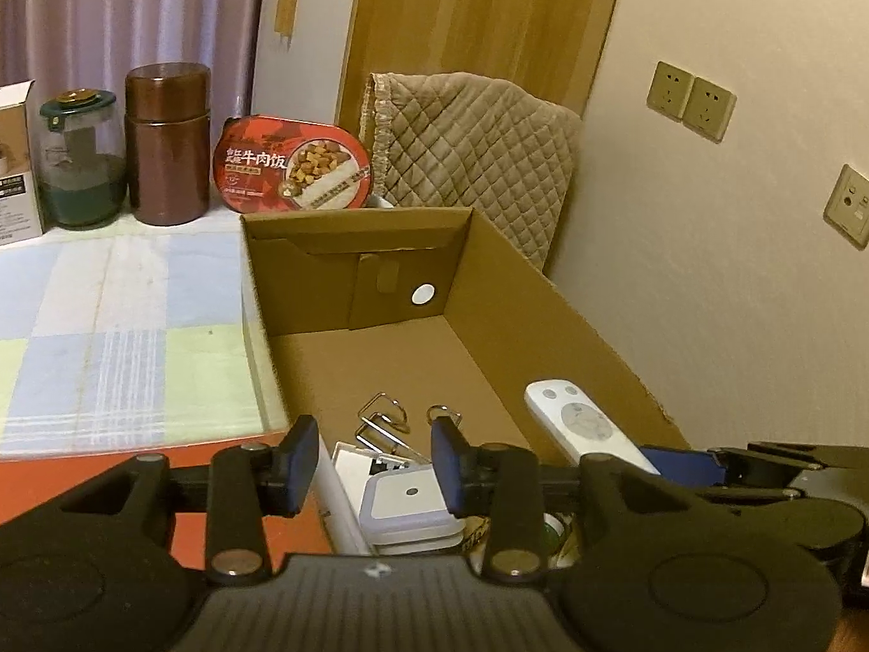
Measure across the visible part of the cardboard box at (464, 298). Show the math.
Physical size: about 19.9 cm
Edges: (464, 208), (464, 433)
Size in pixels = 433 - 208 = 225 px
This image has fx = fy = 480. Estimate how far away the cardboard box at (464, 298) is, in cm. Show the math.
Depth = focal length * physical size / size in pixels = 480 * 19.9 / 225 = 42.5 cm
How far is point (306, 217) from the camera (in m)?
0.370
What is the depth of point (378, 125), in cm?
63.9
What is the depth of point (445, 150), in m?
0.709
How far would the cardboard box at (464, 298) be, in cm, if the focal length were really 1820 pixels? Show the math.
Depth = focal length * physical size / size in pixels = 1820 * 19.9 / 225 = 161.0 cm
